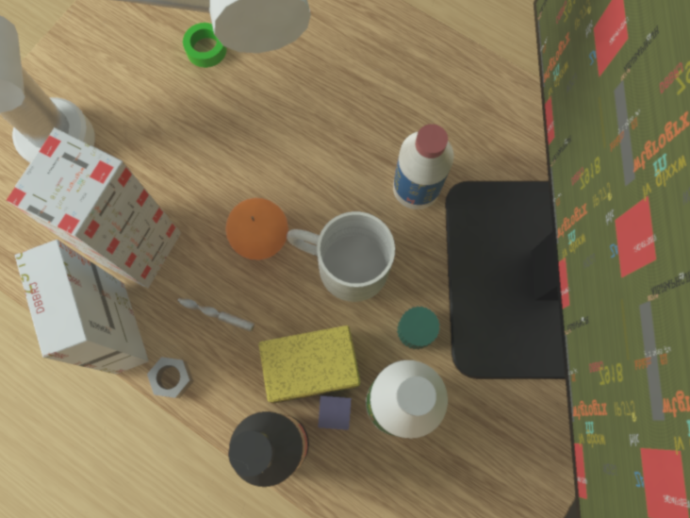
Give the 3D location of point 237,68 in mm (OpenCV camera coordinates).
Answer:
(-130, -229, 773)

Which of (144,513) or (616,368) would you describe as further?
(144,513)

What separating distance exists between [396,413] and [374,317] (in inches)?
7.13

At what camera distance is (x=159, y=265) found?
70.5 centimetres

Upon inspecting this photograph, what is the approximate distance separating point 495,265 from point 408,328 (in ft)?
0.41

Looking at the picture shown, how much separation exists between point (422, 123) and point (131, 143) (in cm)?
34.1

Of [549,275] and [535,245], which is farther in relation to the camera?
[535,245]

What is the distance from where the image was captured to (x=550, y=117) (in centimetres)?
61.2

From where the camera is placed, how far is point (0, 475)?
1.52m

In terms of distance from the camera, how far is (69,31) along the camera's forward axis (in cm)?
78.4

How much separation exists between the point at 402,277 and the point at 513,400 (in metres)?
0.17

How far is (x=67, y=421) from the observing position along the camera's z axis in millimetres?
1557

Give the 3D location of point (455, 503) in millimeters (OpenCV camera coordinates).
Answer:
(111, 246, 653)

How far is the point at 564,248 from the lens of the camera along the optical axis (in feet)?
1.89

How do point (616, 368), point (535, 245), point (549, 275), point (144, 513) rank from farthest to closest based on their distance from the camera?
point (144, 513) > point (535, 245) > point (549, 275) > point (616, 368)

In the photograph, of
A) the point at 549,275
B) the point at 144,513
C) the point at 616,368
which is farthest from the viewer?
the point at 144,513

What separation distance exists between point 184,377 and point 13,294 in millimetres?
218

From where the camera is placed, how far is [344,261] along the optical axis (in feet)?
2.33

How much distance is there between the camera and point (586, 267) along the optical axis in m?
0.52

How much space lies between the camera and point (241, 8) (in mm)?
390

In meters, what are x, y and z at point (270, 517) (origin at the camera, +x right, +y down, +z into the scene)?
(-0.175, 0.602, 1.507)

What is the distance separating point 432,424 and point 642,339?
188mm
